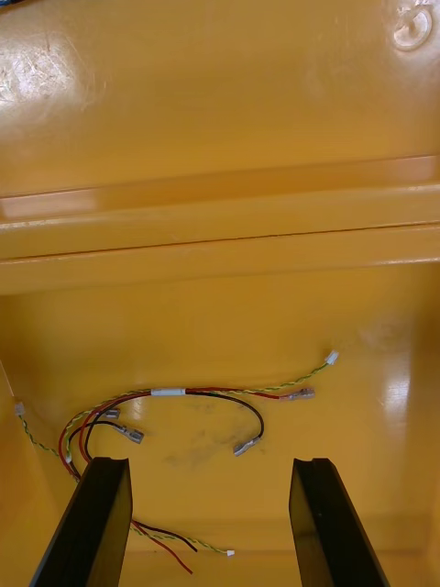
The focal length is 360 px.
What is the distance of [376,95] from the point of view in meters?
0.173

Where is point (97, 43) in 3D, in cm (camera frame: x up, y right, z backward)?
(11.8, -5.4, -16.9)

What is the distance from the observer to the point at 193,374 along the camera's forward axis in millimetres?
237

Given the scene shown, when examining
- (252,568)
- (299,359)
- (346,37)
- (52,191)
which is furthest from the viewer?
(252,568)

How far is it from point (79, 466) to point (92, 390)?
7.3 centimetres

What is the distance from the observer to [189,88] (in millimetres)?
175

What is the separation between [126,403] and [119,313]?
6.8 centimetres

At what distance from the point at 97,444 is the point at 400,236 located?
9.51 inches

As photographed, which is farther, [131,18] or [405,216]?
[131,18]

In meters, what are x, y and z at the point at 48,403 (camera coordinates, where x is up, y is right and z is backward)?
(-0.077, -0.115, -0.252)

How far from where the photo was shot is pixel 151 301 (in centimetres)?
21.9

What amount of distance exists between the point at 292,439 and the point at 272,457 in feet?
0.070

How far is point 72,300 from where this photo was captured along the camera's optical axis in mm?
222

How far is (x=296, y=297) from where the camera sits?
0.214 meters

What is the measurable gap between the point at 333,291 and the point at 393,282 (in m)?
0.035

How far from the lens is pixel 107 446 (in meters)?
0.265

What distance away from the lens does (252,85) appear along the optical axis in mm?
173

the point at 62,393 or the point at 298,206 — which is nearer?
the point at 298,206

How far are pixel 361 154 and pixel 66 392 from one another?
0.234 m

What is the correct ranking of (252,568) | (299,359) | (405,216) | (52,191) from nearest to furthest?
(405,216) < (52,191) < (299,359) < (252,568)

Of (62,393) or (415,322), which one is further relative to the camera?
(62,393)

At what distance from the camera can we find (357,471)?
263 mm

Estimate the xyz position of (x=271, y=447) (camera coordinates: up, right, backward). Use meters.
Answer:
(-0.110, 0.043, -0.257)
